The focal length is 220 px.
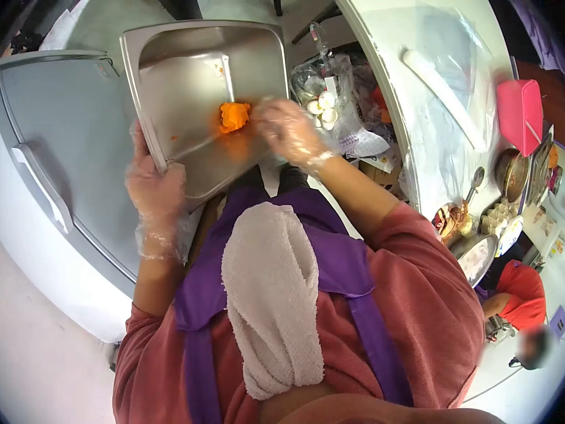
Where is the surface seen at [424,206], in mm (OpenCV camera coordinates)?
(365, -15, 468)

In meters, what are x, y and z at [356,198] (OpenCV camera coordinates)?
(0.117, -0.022, 0.329)

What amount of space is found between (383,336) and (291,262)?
0.102 metres

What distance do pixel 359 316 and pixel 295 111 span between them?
291mm

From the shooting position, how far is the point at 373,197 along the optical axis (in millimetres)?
325

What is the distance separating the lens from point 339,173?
1.072 feet

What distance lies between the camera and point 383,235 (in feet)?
1.008

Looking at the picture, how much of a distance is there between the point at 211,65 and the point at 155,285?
0.442 metres

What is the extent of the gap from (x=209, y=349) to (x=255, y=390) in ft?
0.188

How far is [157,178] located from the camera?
0.211 m

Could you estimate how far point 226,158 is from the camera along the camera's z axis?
0.481 meters

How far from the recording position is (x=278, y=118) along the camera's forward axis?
30.4 centimetres

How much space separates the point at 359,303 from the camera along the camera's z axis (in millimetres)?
172

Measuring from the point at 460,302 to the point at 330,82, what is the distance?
0.575 metres

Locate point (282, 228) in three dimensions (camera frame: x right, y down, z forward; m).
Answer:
(0.000, 0.015, 0.189)

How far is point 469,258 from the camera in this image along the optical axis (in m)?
0.536

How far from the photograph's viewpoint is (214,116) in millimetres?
438
